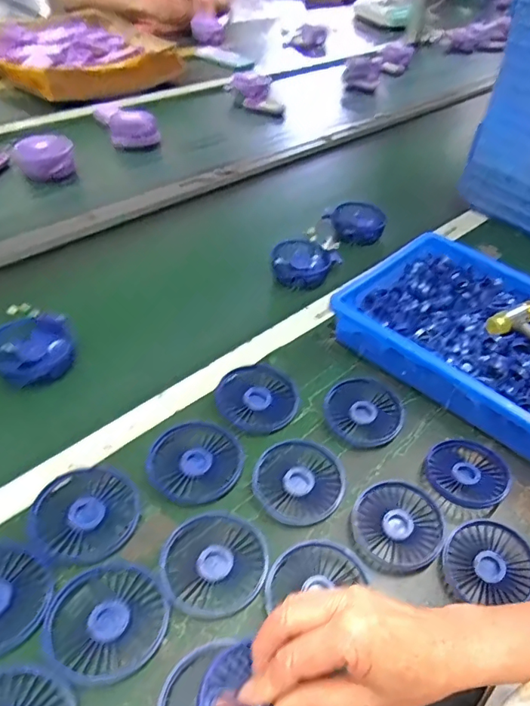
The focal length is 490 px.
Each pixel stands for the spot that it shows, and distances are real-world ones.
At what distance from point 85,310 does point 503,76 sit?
0.784 m

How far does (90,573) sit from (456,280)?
0.573 meters

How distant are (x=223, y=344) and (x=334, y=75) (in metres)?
0.774

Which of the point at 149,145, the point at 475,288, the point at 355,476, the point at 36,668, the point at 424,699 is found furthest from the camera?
the point at 149,145

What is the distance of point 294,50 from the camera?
5.126ft

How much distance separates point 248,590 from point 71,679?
0.458ft

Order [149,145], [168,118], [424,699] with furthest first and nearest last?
[168,118] > [149,145] > [424,699]

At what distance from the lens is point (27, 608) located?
0.386 metres

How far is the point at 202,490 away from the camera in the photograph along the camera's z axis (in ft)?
1.525

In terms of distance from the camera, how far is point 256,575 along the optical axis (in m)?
0.407

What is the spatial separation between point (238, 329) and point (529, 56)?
65.5 cm

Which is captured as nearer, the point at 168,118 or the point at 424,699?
the point at 424,699

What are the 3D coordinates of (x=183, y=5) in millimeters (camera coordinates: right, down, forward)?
(-185, -854, 1459)

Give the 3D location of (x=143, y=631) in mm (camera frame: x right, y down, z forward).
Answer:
(-95, 222, 375)

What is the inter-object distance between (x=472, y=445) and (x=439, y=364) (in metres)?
0.096

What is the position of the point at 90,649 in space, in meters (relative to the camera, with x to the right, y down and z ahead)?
(-0.129, 0.224, 0.361)

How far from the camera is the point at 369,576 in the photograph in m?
0.412

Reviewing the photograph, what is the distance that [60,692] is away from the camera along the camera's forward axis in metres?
0.343

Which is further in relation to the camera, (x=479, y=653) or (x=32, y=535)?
(x=32, y=535)

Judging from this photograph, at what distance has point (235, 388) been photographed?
0.551m

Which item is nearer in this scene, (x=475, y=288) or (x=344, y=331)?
(x=344, y=331)

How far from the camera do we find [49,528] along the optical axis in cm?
43.3

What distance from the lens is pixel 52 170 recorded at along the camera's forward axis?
3.070ft
